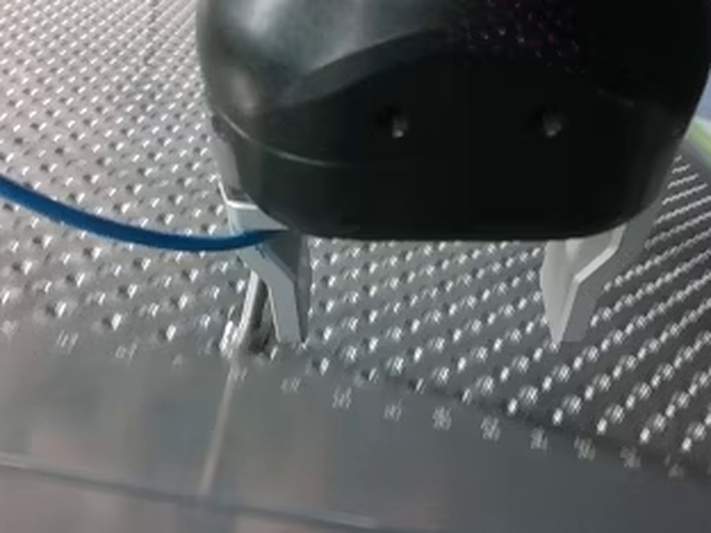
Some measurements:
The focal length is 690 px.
Check whether the spot at pixel (x=680, y=231) lies at a greater depth than the spot at pixel (x=295, y=497).
Options: Yes | No
=> Yes
Find the depth of the spot at pixel (x=197, y=190).
Options: 36.0 cm | 72.1 cm | 144.2 cm
=> 36.0 cm
what is distance between the spot at pixel (x=121, y=265) and the spot at pixel (x=197, y=190)
Options: 8.1 cm | 3.9 cm
=> 8.1 cm
Could you work out the distance between the spot at pixel (x=680, y=231) and the spot at pixel (x=295, y=497)?
Options: 75.2 cm | 20.8 cm | 39.5 cm
=> 39.5 cm
Taking depth into account, what's the distance between the spot at pixel (x=42, y=279) and the spot at pixel (x=151, y=490)?
Options: 10.8 cm | 5.2 cm
=> 10.8 cm
So how far away from us is the spot at pixel (x=14, y=228) in this picture?
Options: 29.3 cm | 16.1 cm | 53.3 cm | 97.0 cm
=> 29.3 cm
